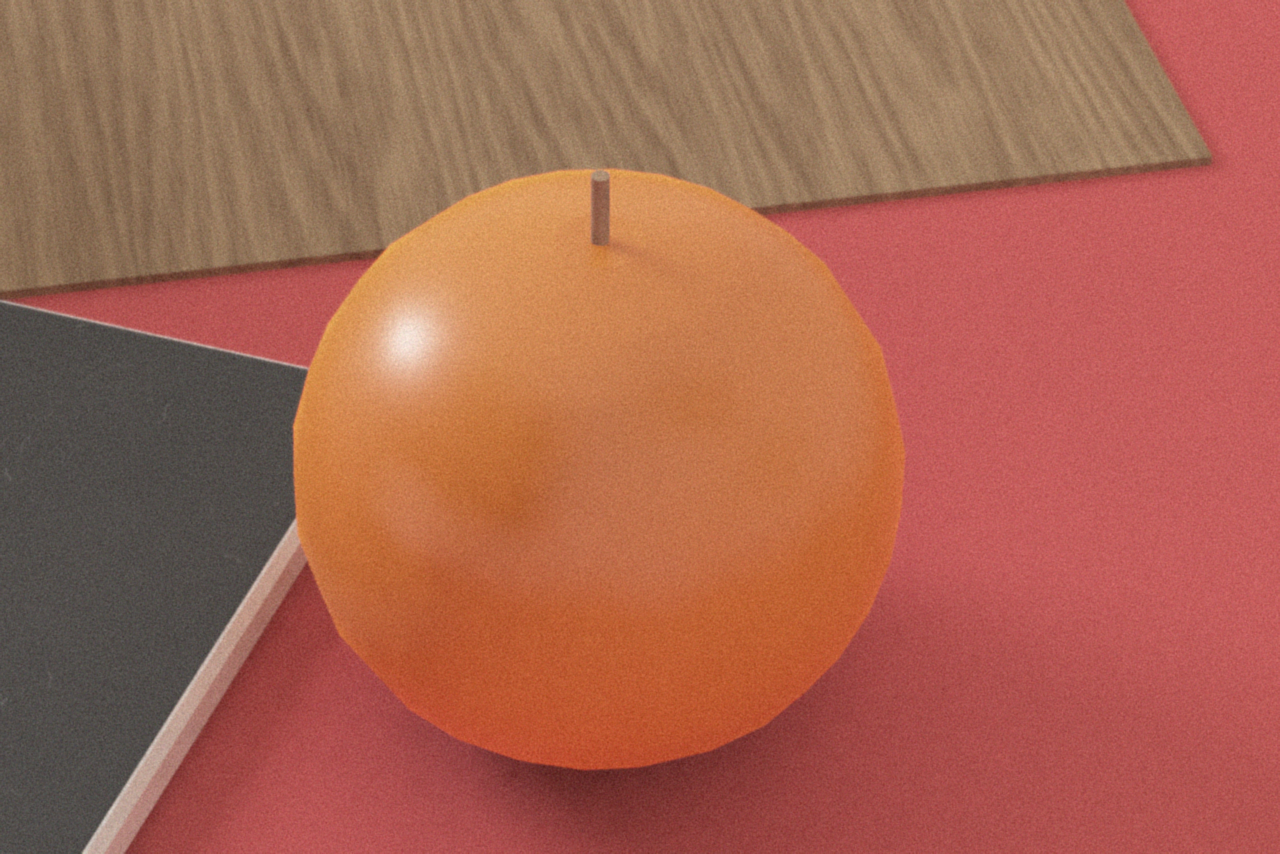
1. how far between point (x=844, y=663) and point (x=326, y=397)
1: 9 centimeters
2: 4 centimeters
1: 9 centimeters
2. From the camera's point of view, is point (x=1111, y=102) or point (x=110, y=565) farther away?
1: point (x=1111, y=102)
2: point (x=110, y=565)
1: point (x=1111, y=102)
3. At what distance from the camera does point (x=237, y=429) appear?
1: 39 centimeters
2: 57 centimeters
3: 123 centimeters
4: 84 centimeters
2: 57 centimeters
